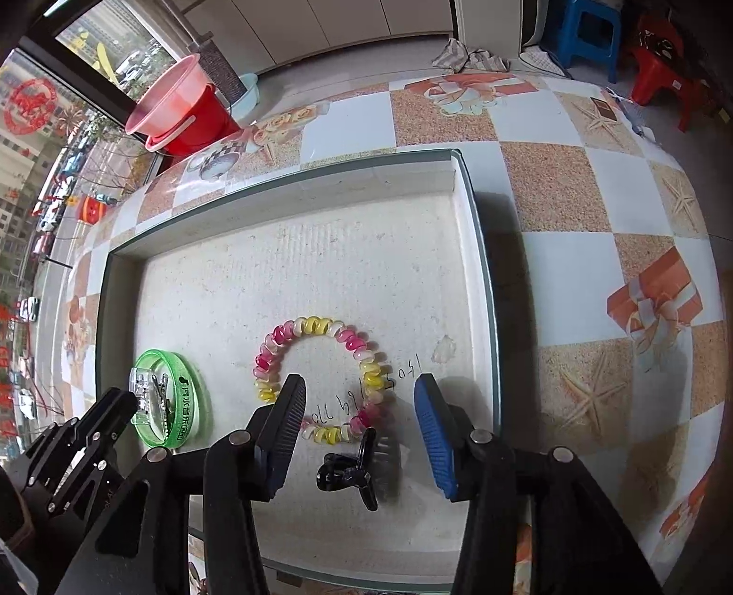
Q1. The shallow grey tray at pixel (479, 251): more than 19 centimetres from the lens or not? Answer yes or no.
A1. No.

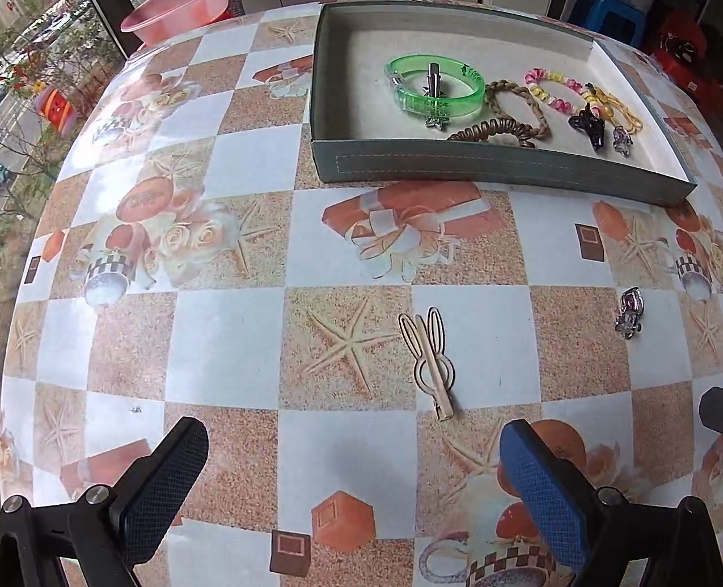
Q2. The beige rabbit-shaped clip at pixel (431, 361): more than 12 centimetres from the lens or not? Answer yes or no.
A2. Yes.

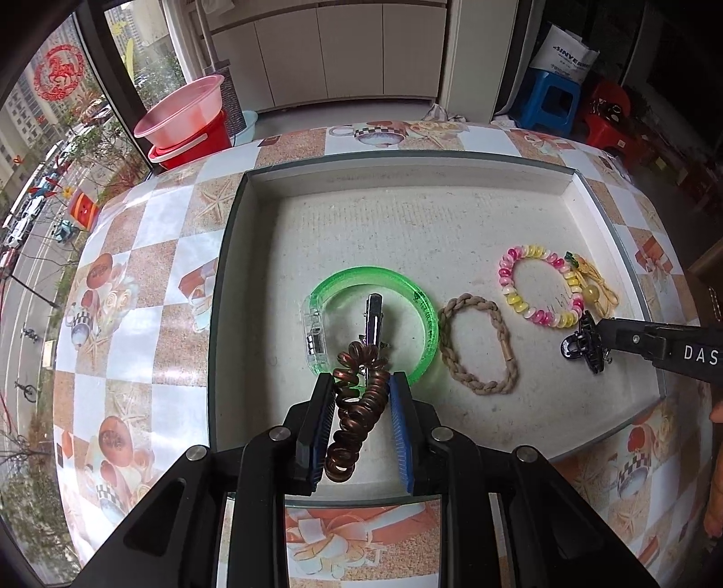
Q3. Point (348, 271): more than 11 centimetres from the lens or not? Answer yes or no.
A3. Yes.

